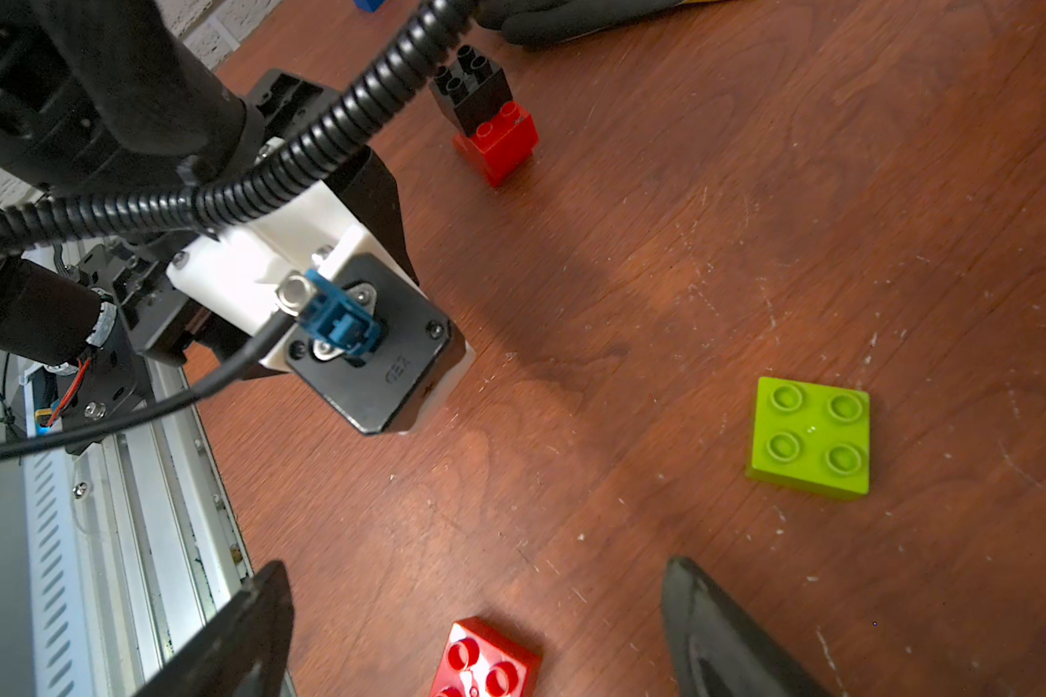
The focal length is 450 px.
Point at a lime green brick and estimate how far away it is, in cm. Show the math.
Location: (812, 419)
Edges: (805, 489), (820, 386)
Apparent span = sqrt((820 - 805)^2 + (489 - 386)^2) = 104 px
Physical span: about 3.3 cm
Depth = focal length * physical span / apparent span = 450 * 3.3 / 104 = 14.3 cm
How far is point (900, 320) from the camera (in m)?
0.168
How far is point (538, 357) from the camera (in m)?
0.216
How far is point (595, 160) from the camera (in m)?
0.247
